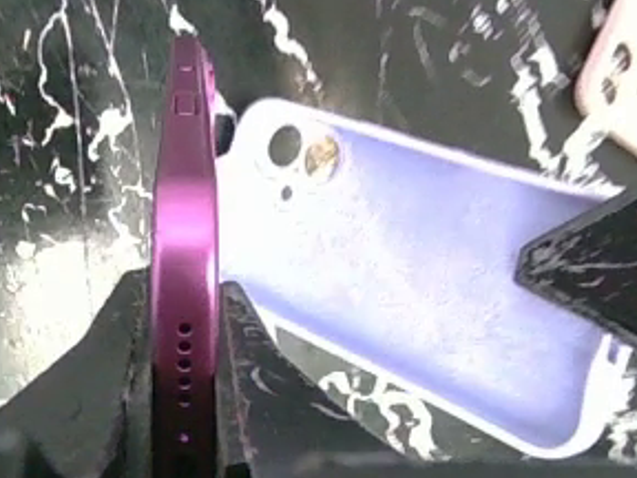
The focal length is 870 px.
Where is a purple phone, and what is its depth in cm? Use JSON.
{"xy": [184, 193], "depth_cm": 11.0}
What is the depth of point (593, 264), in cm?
22.6
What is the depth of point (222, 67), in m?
0.33
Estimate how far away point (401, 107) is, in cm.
35.8
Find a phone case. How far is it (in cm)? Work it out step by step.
Position in the image: (374, 242)
Edges: (387, 373), (460, 153)
Apparent size = √((460 − 387)² + (373 − 153)²) = 232 px
Real size ≈ 7.1 cm
Distance from the camera = focal length × real size ÷ apparent size = 870 × 7.1 ÷ 232 = 26.6 cm
